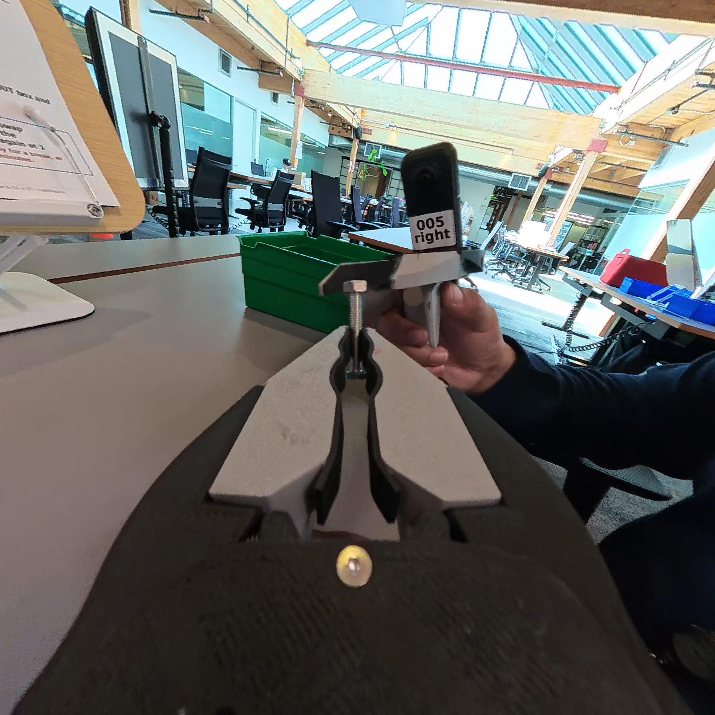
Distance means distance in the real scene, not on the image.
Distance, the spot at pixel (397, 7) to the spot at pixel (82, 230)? 434.0 centimeters
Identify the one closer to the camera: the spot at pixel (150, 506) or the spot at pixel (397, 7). the spot at pixel (150, 506)
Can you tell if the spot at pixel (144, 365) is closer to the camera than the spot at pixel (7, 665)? nope
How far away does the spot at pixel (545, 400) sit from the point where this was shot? 29.9 centimeters
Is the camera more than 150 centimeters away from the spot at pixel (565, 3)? yep
